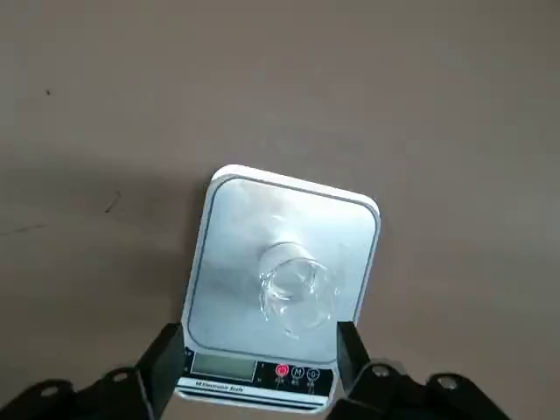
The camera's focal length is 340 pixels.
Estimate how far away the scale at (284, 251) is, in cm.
27.9
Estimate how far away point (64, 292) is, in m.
0.279
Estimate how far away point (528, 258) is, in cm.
33.3
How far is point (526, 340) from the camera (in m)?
0.343
